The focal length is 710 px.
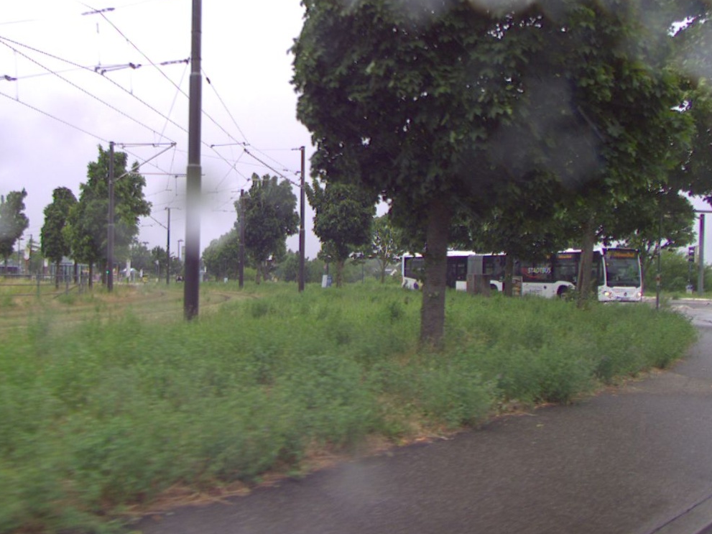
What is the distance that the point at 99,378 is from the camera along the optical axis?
6.02 metres

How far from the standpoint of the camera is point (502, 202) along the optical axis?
1021cm

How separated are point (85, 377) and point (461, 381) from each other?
11.3 feet

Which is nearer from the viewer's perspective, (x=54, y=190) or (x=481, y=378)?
(x=481, y=378)

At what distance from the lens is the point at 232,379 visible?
719 cm

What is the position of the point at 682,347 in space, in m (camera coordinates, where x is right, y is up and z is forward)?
(4.84, -1.18, 11.88)

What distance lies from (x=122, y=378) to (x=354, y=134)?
4315 mm

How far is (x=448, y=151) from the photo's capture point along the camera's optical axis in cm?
831

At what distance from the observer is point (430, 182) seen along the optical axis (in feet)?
27.9

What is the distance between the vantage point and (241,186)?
5004 centimetres

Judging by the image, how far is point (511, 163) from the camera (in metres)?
8.79

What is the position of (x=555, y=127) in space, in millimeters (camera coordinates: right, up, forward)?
(2129, 1470, 8351)

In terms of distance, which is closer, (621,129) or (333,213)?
(621,129)

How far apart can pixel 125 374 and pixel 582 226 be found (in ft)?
52.7

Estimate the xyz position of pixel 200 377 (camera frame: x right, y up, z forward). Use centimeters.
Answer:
(-147, -100, 659)

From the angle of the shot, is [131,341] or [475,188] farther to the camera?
[475,188]

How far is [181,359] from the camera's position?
6.70 metres

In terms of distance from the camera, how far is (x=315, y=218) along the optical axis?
157 ft

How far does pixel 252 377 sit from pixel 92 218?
34019mm

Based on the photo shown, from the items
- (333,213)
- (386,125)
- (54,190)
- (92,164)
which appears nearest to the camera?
(386,125)

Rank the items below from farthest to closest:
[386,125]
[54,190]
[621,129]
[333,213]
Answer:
[54,190] → [333,213] → [621,129] → [386,125]

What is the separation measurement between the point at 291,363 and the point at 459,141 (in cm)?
294

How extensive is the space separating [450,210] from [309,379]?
3.56m
